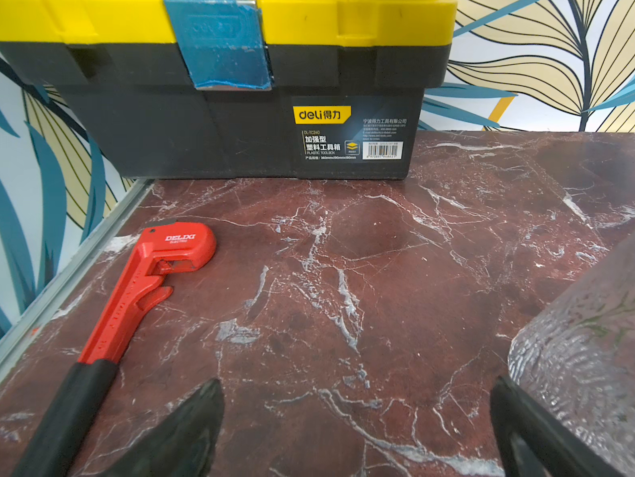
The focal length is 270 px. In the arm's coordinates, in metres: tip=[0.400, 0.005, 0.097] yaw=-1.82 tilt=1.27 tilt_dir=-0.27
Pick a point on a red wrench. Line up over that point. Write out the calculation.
Red wrench: pixel (174, 248)
Going straight down, the gripper lands at: (350, 442)
Gap right in the image ≈ -0.145 m
Gap up in the image ≈ 0.117 m
Image right, in the arm's axes = (cos(yaw), sin(yaw)) = (cos(-1.82), sin(-1.82)) = (-0.247, -0.969)
Image up, in the arm's axes = (-sin(yaw), cos(yaw)) = (0.969, -0.247)
Move = gap right * image right + gap up * image up = -0.145 * (-0.247, -0.969) + 0.117 * (0.969, -0.247) = (0.149, 0.112) m
New position = tip + move = (0.400, 0.005) + (0.149, 0.112) = (0.549, 0.117) m
Length of the move = sqrt(0.149^2 + 0.112^2) = 0.186 m
Lined up before the move (within 0.02 m)? 0.186 >= 0.02, so no
